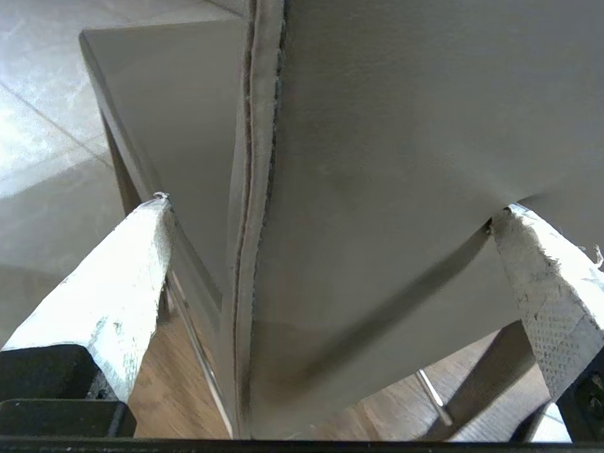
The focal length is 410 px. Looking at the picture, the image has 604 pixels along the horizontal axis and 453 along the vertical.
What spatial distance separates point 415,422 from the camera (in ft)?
2.536

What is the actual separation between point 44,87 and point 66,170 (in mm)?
523

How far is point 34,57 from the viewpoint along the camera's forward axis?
159.3 centimetres

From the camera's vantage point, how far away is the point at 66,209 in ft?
3.390

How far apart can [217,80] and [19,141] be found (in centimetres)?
110.8

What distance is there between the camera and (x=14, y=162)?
3.721 feet

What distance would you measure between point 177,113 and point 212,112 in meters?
0.030

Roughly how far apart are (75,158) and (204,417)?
86.3cm

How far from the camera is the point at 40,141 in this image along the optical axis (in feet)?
3.985

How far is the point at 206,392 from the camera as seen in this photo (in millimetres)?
748

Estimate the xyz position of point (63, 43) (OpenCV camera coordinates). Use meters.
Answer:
(-1.003, -0.771, 1.710)

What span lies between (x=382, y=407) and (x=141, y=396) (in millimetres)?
449

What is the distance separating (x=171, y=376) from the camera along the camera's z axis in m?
0.763

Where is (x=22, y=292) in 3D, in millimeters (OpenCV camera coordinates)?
(-589, 140, 848)

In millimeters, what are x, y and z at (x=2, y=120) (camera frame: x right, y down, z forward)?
(-939, -333, 1268)

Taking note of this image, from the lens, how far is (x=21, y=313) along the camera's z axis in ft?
2.677

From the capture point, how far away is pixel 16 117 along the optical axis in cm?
128.8
